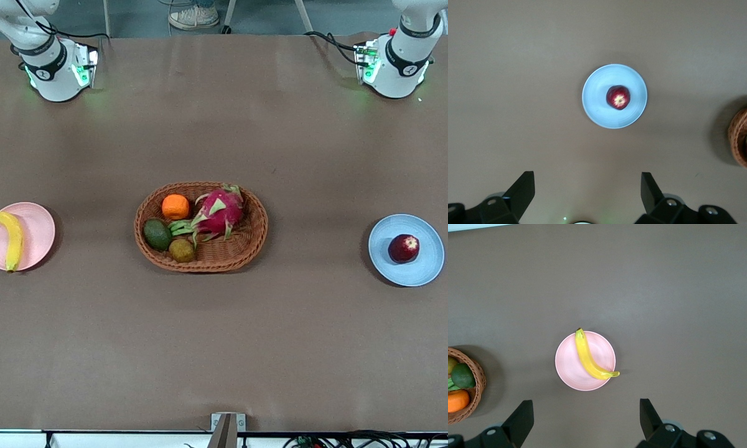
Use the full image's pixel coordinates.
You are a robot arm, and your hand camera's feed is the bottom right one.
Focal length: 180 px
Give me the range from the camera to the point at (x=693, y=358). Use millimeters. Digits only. 612
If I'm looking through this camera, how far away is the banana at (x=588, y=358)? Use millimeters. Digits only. 570
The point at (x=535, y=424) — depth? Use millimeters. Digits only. 625
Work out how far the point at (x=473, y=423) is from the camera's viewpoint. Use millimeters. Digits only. 625
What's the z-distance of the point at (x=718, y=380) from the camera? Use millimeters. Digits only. 615
